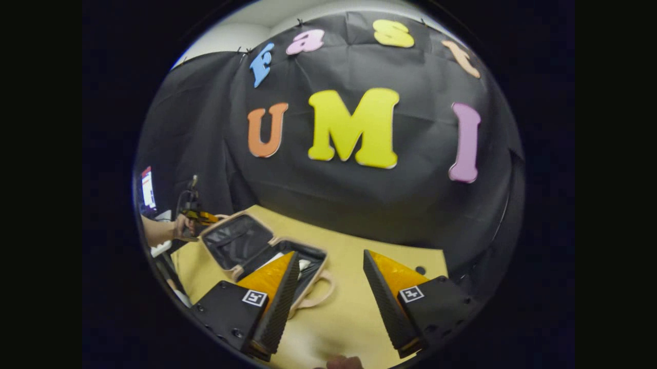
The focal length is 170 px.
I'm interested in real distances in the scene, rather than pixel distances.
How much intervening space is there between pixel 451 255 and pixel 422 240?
0.686 feet

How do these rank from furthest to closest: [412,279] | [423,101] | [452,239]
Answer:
[452,239]
[423,101]
[412,279]

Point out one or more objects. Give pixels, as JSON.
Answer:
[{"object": "suitcase", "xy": [241, 243]}]

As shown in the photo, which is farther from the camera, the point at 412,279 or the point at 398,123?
the point at 398,123

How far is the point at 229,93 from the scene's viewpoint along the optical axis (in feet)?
1.860

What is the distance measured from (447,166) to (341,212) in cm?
49.4

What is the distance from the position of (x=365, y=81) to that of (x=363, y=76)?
0.033 m

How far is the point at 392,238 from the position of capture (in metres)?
0.690

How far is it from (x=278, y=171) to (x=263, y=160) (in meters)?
0.114

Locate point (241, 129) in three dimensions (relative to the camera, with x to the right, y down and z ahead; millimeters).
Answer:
(-416, -402, 700)

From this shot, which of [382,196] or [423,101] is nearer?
[423,101]

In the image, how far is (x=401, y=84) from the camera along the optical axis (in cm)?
42.7

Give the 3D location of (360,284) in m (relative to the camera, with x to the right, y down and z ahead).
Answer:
(0.115, 0.305, 0.469)

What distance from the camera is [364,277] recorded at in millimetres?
497

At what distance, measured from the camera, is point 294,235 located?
28.55 inches

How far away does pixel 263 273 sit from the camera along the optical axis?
105 millimetres

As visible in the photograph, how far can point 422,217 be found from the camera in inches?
23.28

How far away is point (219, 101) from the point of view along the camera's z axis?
0.575 meters
